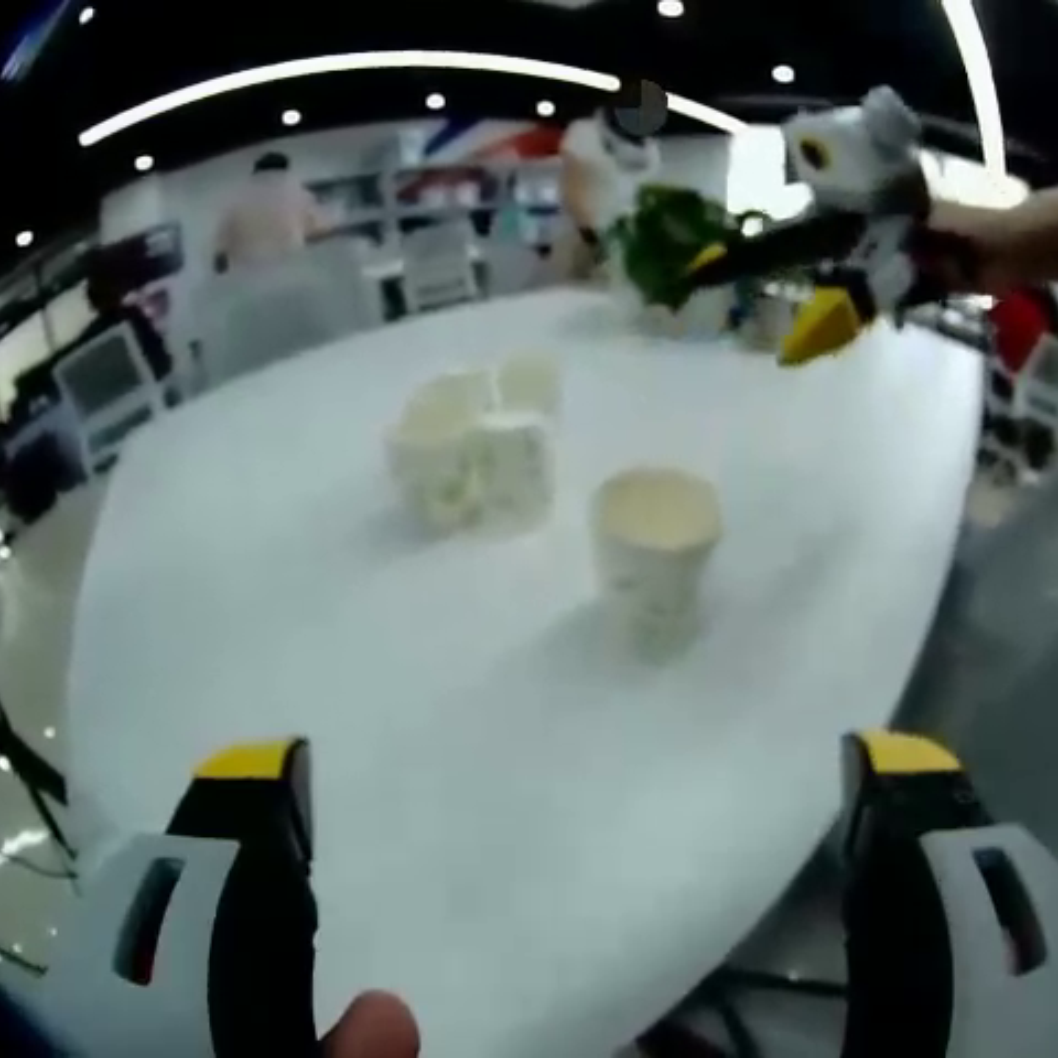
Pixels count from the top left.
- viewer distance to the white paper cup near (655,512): 25.1 centimetres
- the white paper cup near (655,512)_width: 5.5 centimetres
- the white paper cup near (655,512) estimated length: 11.4 centimetres
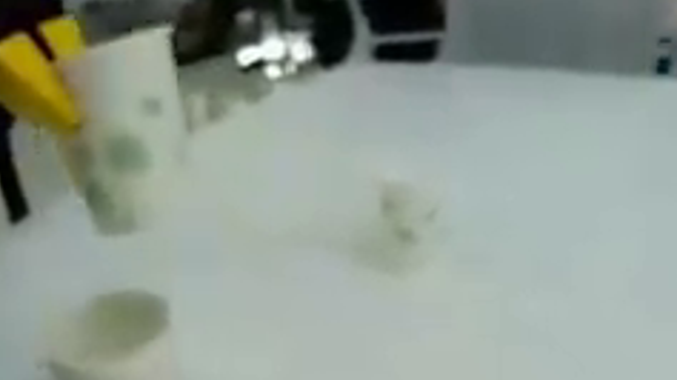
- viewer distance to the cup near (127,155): 25.6 centimetres
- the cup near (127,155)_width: 5.6 centimetres
